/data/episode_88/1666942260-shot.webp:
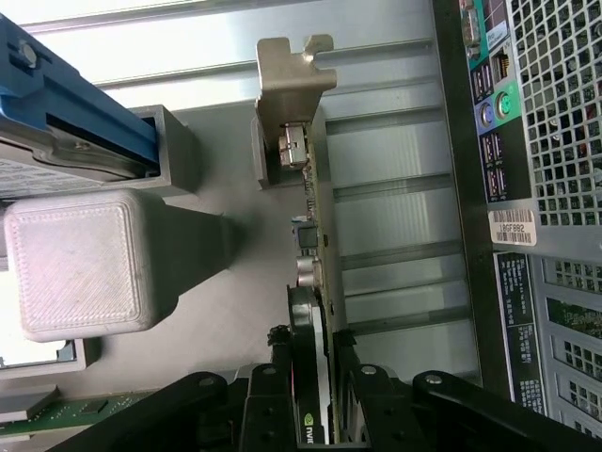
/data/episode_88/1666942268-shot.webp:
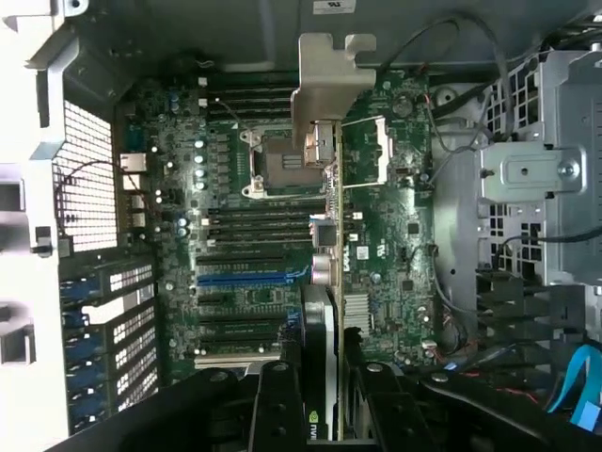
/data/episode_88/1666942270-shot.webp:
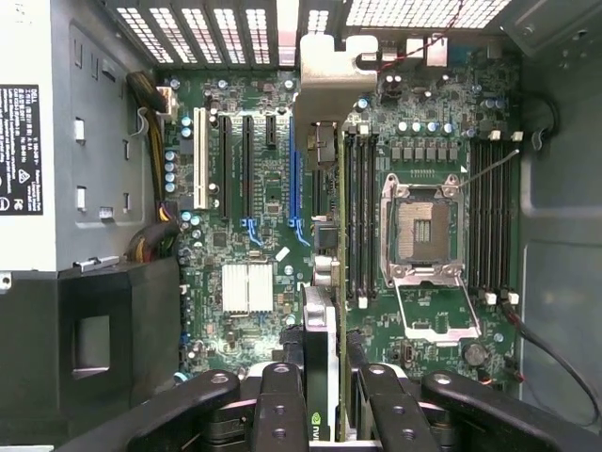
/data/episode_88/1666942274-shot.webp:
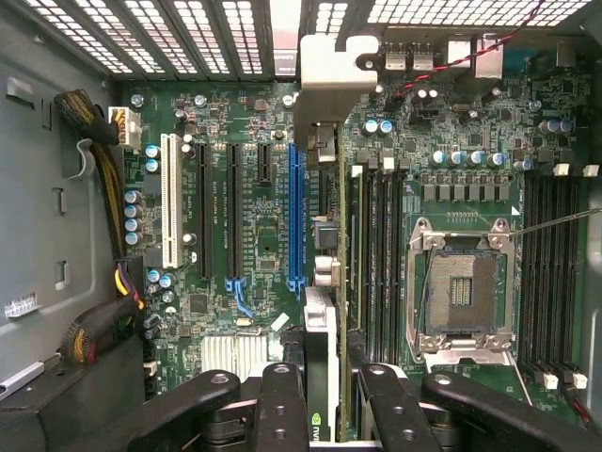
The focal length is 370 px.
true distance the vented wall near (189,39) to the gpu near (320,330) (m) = 0.16
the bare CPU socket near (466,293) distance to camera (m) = 0.26
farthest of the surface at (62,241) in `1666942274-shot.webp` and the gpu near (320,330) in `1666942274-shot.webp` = surface at (62,241) in `1666942274-shot.webp`
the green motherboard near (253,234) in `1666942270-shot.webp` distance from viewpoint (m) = 0.32
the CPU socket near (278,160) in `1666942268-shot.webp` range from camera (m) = 0.37
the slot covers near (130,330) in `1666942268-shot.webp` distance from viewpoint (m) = 0.31
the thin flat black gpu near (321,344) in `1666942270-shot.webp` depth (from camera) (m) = 0.13
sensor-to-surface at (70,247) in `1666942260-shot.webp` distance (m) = 0.07
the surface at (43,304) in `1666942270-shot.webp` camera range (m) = 0.18
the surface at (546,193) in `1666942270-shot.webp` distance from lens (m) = 0.31
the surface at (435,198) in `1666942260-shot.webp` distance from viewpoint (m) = 0.22
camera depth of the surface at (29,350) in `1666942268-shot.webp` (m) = 0.35
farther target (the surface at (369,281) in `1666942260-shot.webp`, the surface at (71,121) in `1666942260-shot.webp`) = surface at (369,281) in `1666942260-shot.webp`
